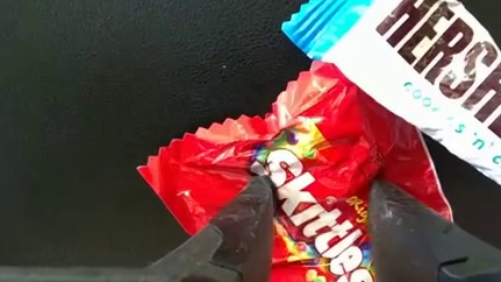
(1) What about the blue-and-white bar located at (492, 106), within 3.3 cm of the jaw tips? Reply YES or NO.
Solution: NO
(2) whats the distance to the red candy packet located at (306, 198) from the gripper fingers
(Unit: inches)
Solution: approx. 0.2 in
